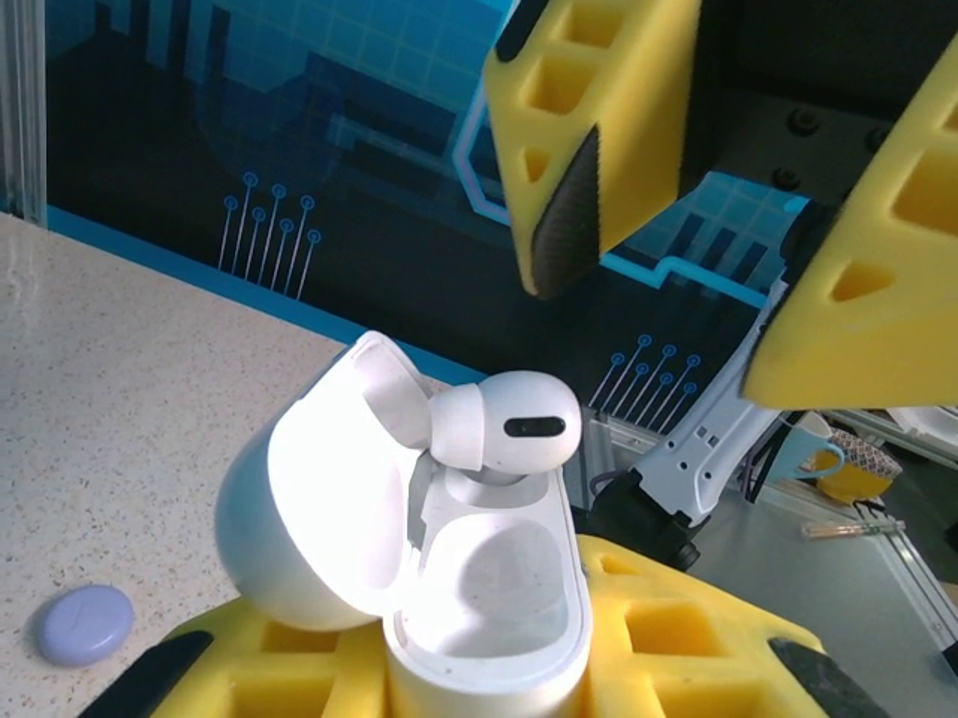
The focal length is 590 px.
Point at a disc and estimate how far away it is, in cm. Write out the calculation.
Position in the image: (81, 624)
Opposite edges: (68, 592), (101, 658)
Size in pixels = √((101 − 68)² + (658 − 592)²) = 74 px
Physical size ≈ 4.7 cm
Distance = focal length × physical size / size in pixels = 590 × 4.7 / 74 = 37.5 cm
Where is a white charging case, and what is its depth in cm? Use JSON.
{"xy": [482, 597], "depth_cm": 6.9}
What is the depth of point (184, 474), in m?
0.491
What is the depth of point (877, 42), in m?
0.109
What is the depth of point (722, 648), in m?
0.066
